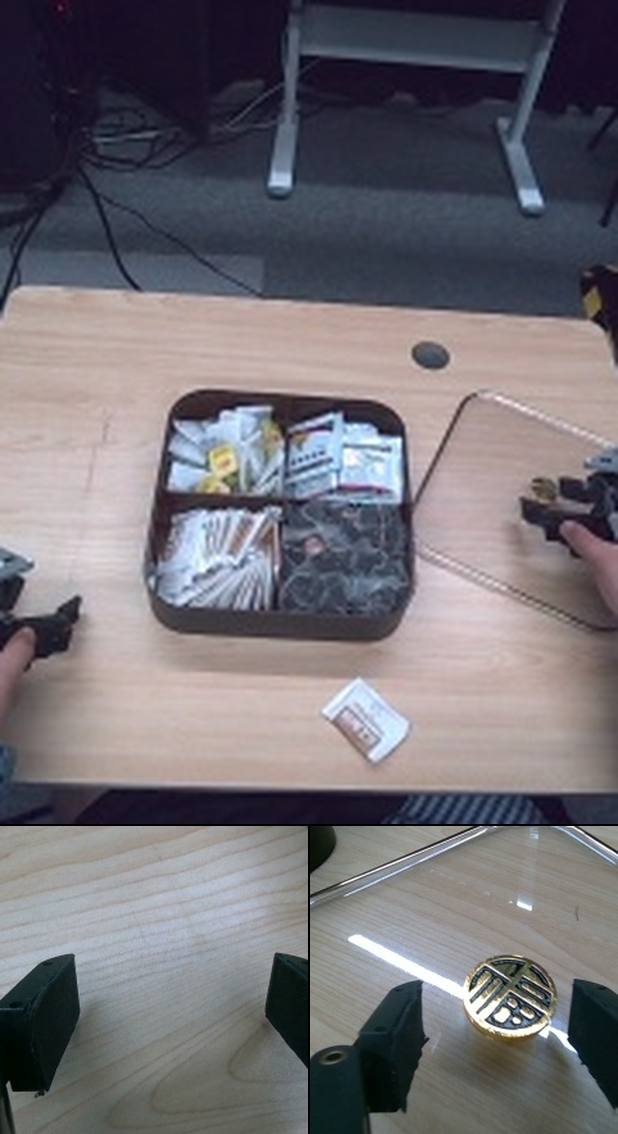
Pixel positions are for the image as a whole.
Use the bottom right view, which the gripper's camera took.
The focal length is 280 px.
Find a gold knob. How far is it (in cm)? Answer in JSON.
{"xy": [509, 997], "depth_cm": 10.0}
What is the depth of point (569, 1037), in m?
0.105
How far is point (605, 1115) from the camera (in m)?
0.102
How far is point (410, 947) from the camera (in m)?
0.147
